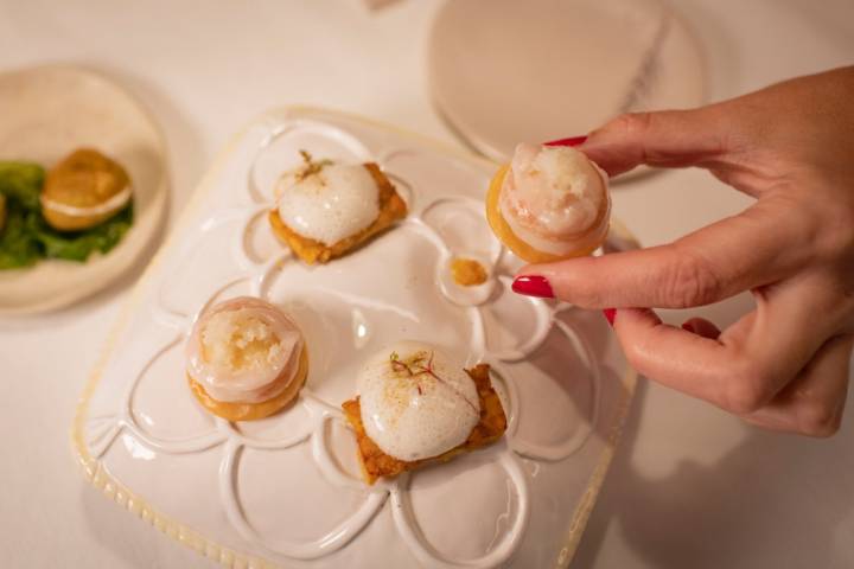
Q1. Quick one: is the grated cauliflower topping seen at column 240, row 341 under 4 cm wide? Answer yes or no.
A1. yes

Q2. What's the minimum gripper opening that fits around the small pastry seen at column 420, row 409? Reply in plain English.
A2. Looks like 4.9 cm.

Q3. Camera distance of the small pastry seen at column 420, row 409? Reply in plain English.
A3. Approximately 28.5 cm.

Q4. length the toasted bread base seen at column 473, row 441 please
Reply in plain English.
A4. My estimate is 5.0 cm.

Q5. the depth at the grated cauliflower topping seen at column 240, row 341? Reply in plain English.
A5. Roughly 28.6 cm from the viewpoint.

